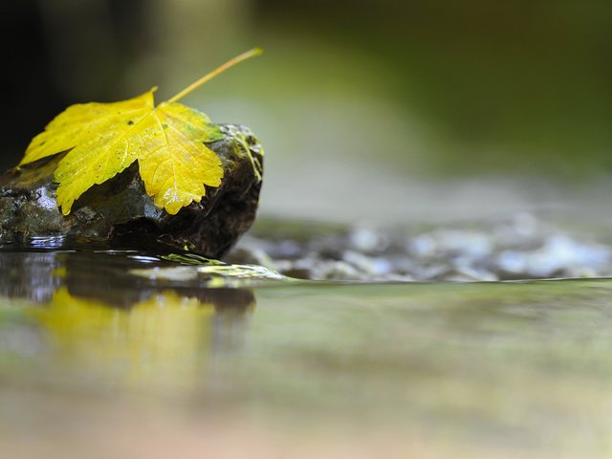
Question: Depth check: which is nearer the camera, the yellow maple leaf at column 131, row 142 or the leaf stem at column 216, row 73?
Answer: the yellow maple leaf

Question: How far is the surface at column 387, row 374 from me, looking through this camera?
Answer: 32.5 cm

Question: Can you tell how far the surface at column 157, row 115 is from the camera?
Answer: 47.1 cm

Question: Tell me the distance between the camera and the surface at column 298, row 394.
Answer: 31.2 cm

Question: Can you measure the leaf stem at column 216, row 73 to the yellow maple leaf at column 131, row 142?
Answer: 8.9 cm

